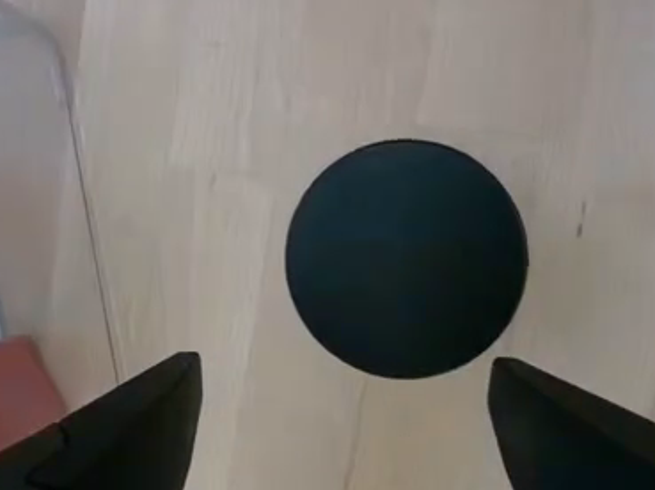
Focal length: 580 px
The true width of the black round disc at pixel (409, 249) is 45 millimeters.
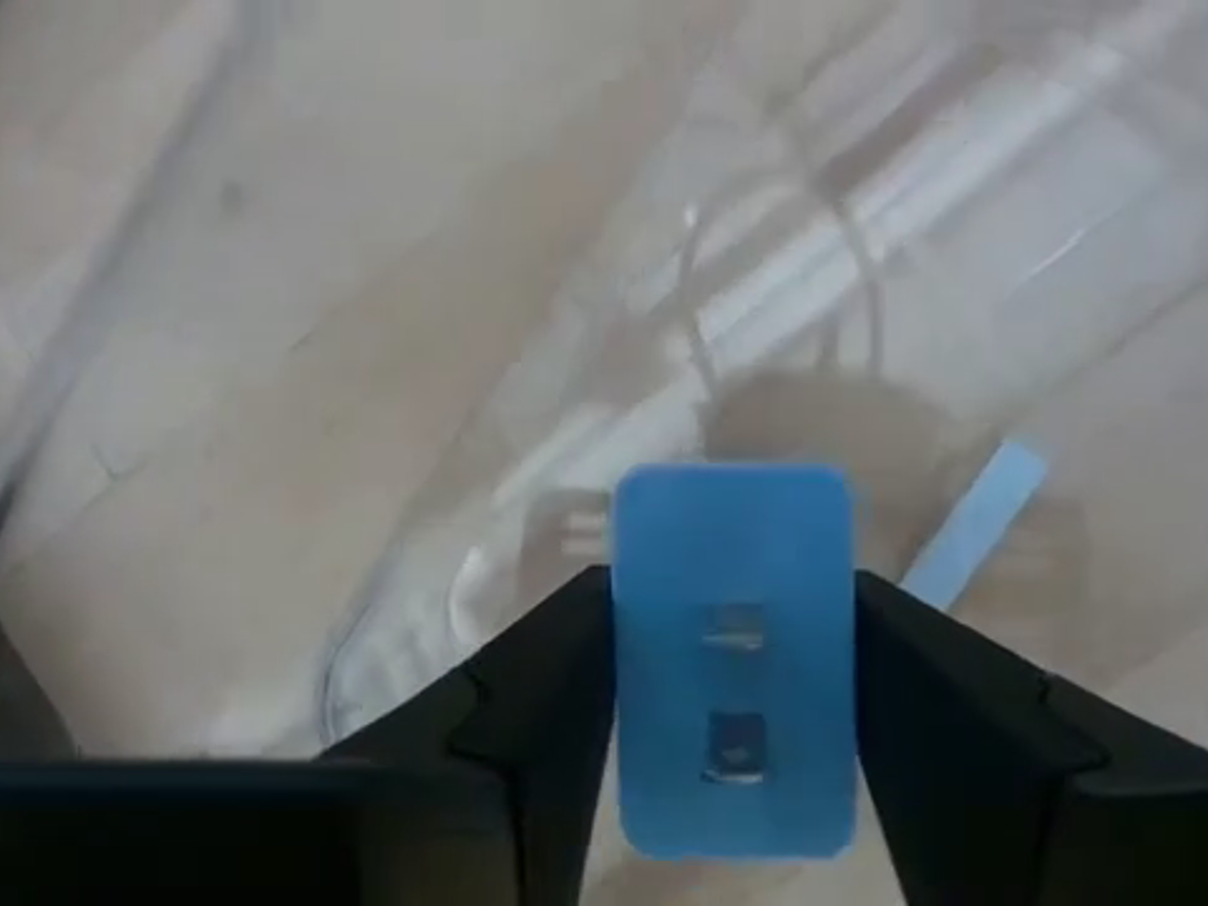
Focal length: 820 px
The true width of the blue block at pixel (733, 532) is 26 millimeters.
